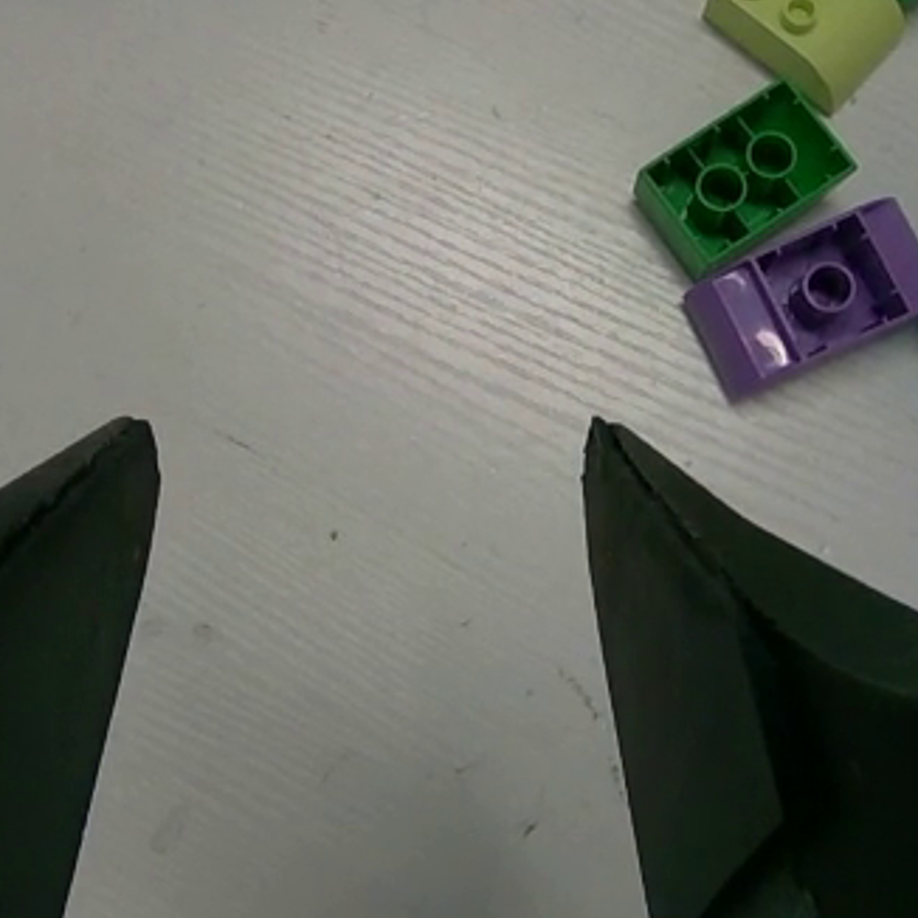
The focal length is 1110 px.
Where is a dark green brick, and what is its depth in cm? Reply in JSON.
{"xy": [736, 181], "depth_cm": 29.3}
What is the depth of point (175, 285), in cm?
32.3
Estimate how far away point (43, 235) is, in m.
0.330
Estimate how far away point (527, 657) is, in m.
0.293
